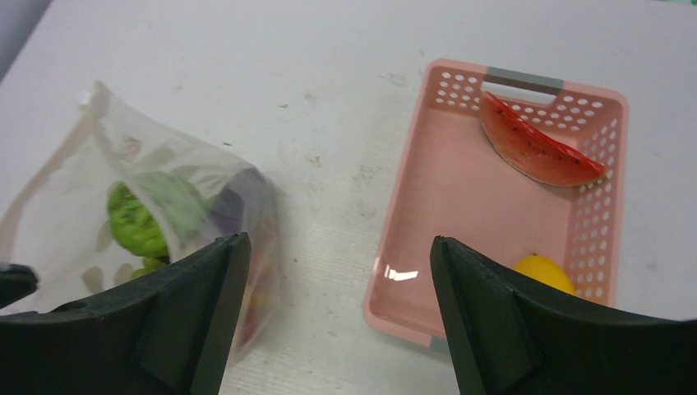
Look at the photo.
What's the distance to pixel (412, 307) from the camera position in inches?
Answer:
15.5 inches.
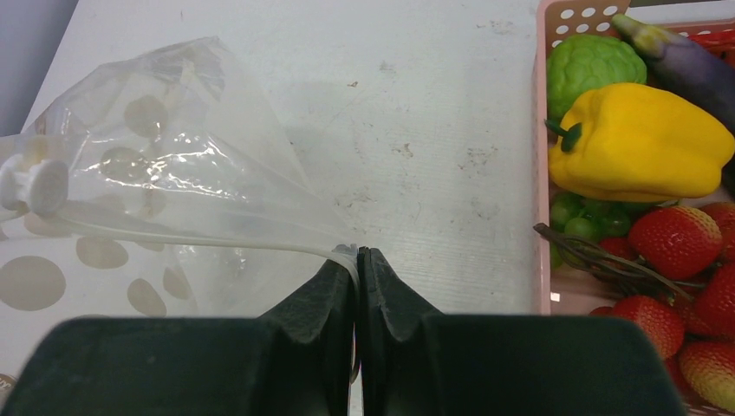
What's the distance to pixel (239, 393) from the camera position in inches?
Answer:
1.3 inches.
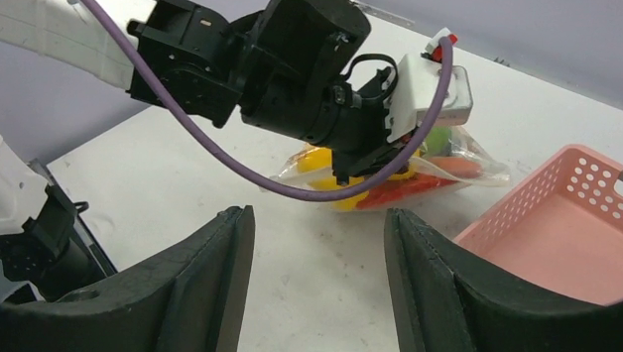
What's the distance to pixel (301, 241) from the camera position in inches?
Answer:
22.3 inches.
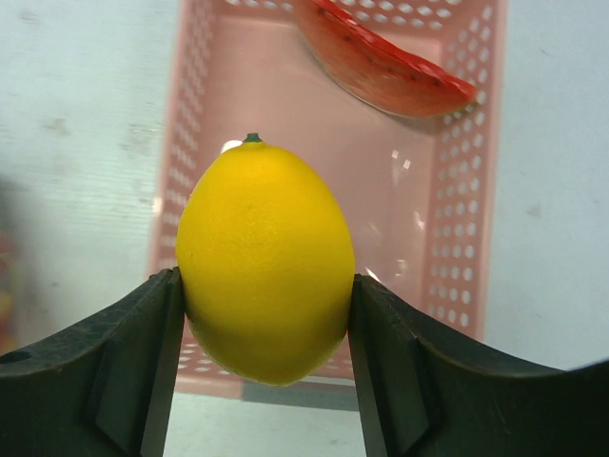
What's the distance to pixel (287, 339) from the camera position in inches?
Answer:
5.1 inches.
